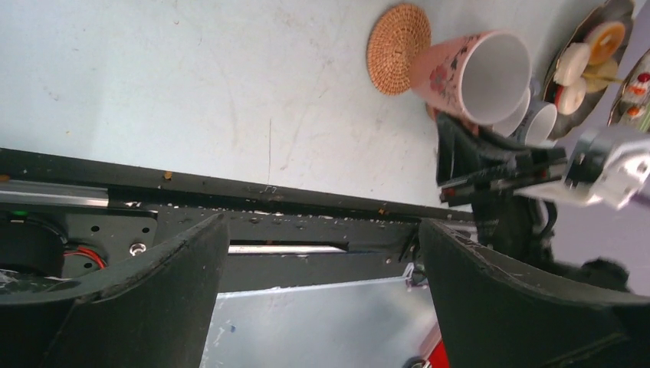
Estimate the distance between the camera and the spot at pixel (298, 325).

53.6cm

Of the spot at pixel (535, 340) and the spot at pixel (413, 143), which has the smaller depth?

The spot at pixel (535, 340)

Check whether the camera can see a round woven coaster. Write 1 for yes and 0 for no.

1

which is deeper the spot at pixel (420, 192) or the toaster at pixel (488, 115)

No toaster in this image

